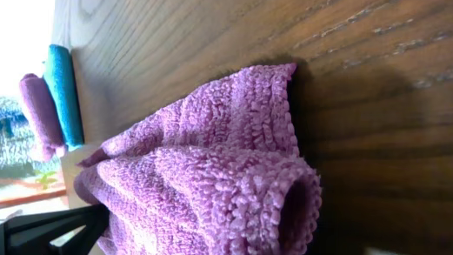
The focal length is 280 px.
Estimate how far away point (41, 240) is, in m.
0.230
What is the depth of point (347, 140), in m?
0.067
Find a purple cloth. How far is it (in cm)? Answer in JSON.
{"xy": [36, 101], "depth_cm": 39.0}
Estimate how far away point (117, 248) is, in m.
0.239
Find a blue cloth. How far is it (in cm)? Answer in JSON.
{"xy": [59, 70], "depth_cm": 38.0}
